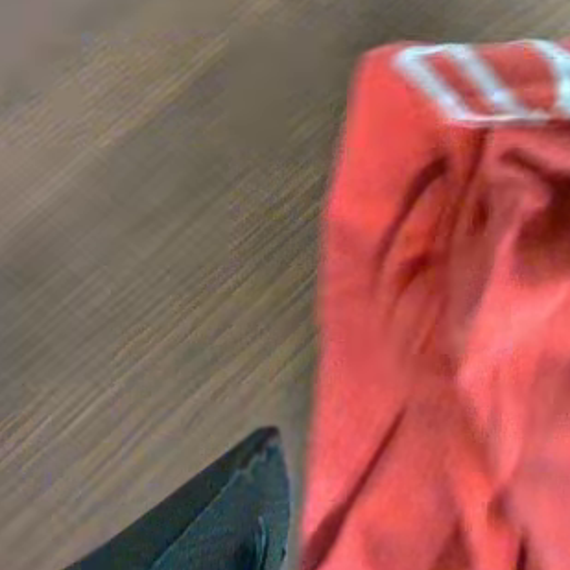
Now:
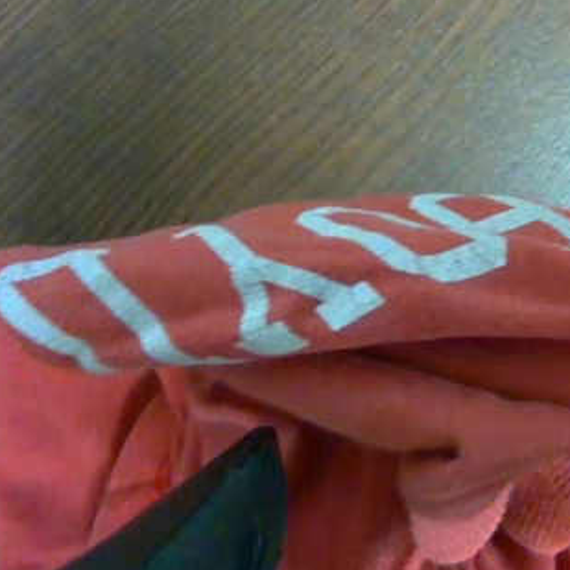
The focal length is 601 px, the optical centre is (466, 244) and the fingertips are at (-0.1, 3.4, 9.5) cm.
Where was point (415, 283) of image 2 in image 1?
out of view
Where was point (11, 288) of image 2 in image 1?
[413, 58]
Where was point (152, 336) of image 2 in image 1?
[500, 93]
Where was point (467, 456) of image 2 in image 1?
out of view
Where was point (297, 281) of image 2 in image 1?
out of view
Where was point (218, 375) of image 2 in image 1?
[519, 138]
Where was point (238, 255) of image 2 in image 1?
[559, 53]
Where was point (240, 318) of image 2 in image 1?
[560, 86]
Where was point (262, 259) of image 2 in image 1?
out of view
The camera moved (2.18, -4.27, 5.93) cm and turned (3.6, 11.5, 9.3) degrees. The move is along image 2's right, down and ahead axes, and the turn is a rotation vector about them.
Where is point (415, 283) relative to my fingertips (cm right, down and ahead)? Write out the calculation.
Match in image 1: out of view, so can't triangulate
Depth ≈ 8.6 cm
Right of the camera = (x − centre x) × depth ÷ focal length = (415 − 466) × 8.6 ÷ 601 = -0.7 cm
Down from the camera = (y − centre y) × depth ÷ focal length = (283 − 244) × 8.6 ÷ 601 = 0.6 cm
Offset = (right, down, depth) − fingertips = (-0.7, 0.6, 8.6) − (-0.1, 3.4, 9.5) = (-0.6, -2.8, -0.9) cm
Between the fingers? no
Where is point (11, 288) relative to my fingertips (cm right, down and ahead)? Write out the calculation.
Match in image 1: (413, 58)
Lens distortion: small
With the camera's turn undone = (413, 58) rotated by (-3.6, -11.5, -9.3) degrees = (262, 113)
Shift in x = 262 − 11 = 251 px
Pixels from centre = 262 − 466 = -204 px
Depth = (focal length × move right − pixels from centre × move ahead) ÷ shift = (601 × 2.18 − (-204) × 5.93) ÷ 251 = (1310.18 − (-1209.72)) ÷ 251 = 2519.9 ÷ 251 = 10.0 cm
Right of the camera = (x − centre x) × depth ÷ focal length = (11 − 466) × 10.0 ÷ 601 = -7.6 cm
Down from the camera = (y − centre y) × depth ÷ focal length = (288 − 244) × 10.0 ÷ 601 = 0.7 cm
Offset = (right, down, depth) − fingertips = (-7.6, 0.7, 10.0) − (-0.1, 3.4, 9.5) = (-7.5, -2.7, 0.5) cm
Between the fingers? no
